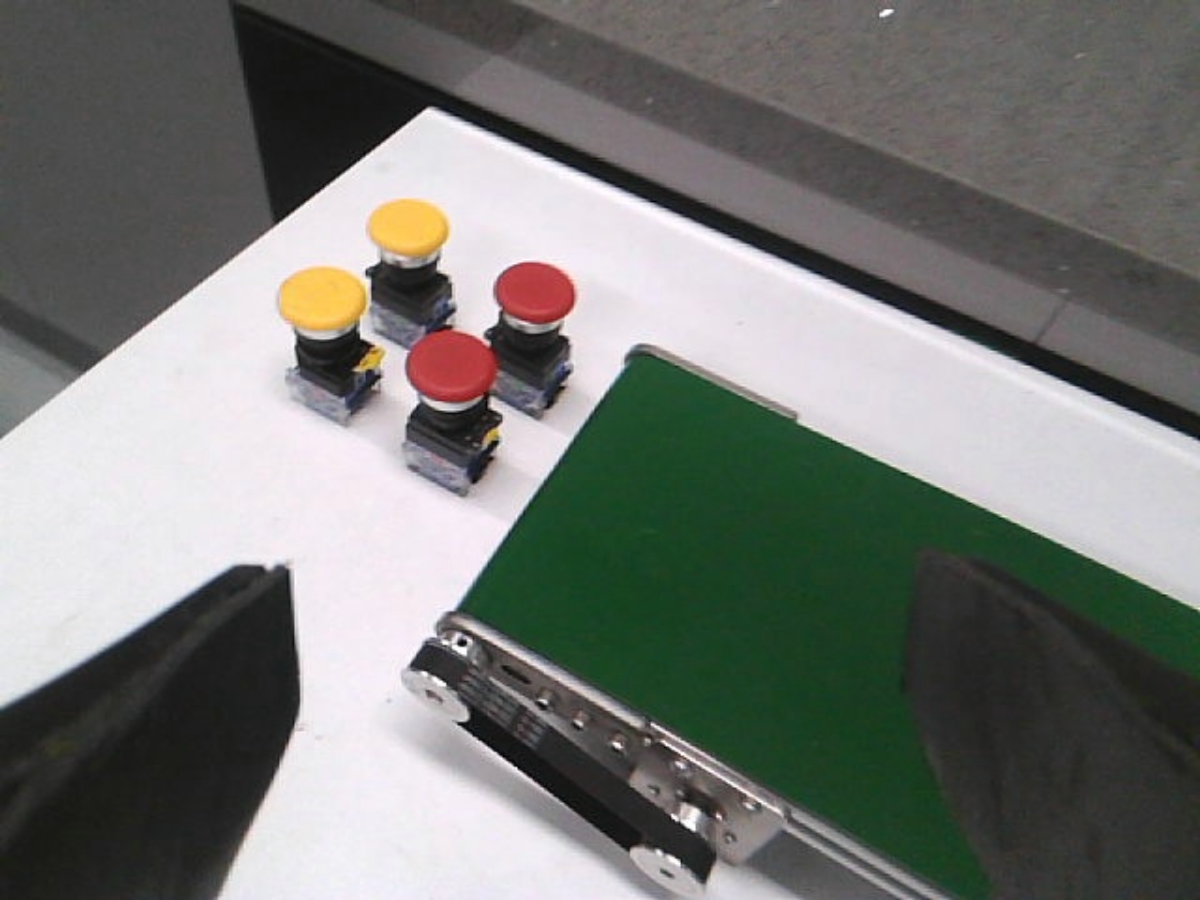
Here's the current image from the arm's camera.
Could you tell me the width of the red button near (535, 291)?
~36 mm
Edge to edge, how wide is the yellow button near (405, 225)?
~37 mm
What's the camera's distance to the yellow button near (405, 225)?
~436 mm
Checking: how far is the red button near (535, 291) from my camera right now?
~420 mm
